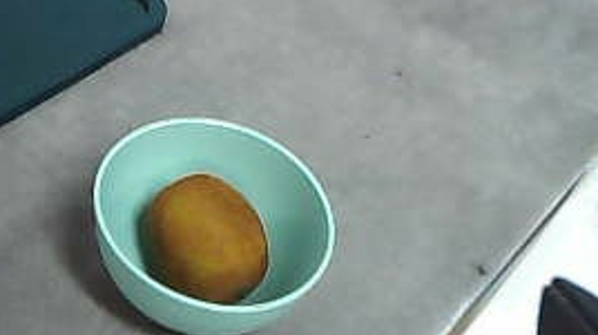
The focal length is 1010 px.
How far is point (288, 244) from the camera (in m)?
0.514
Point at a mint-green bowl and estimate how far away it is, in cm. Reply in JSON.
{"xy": [164, 150], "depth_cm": 53.1}
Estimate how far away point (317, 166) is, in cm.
60.6
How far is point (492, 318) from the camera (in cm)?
54.6
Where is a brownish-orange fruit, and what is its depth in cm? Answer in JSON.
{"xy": [208, 246], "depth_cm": 49.0}
